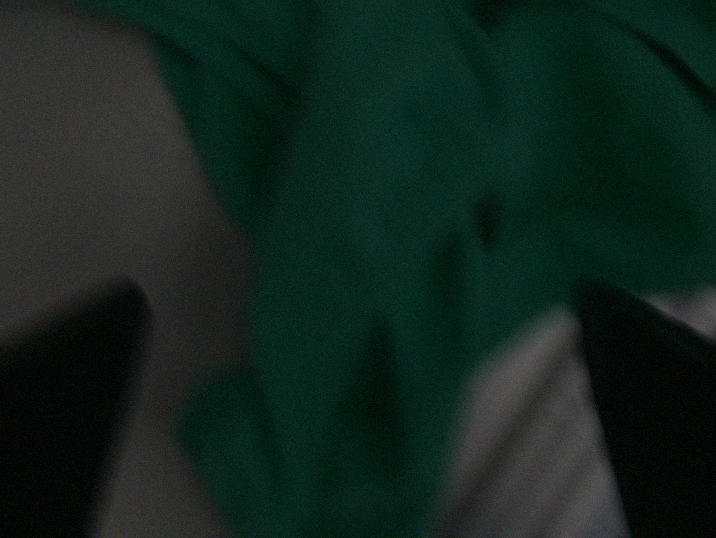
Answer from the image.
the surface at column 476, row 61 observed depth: 220 mm
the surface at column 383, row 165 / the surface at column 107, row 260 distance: 98 mm
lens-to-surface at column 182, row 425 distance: 248 mm
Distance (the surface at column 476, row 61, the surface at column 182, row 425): 149 mm
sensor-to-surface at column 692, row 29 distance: 241 mm
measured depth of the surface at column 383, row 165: 214 mm
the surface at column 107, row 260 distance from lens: 244 mm
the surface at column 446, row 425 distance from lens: 225 mm
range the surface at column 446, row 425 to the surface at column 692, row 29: 153 mm
